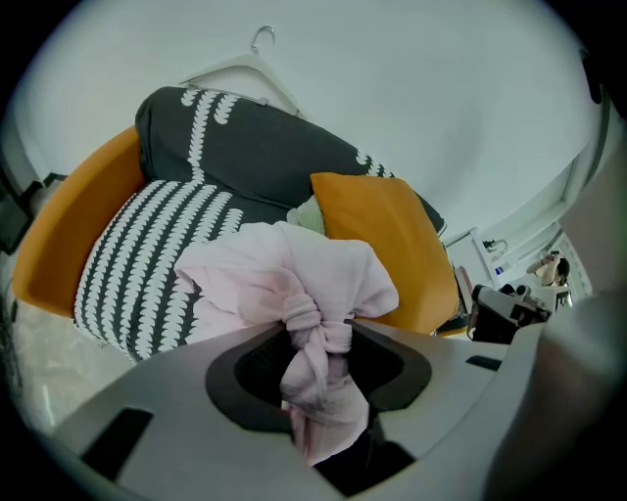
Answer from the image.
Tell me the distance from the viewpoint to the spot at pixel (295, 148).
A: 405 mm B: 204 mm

A

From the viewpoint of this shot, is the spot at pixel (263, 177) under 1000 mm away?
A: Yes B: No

A

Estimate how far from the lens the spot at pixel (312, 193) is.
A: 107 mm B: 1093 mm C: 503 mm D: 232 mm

C

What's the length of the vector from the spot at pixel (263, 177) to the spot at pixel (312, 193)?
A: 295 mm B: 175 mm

B

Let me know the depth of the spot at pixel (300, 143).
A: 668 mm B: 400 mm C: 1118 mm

B

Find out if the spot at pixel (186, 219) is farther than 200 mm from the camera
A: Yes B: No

A

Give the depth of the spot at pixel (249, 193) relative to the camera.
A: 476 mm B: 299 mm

A

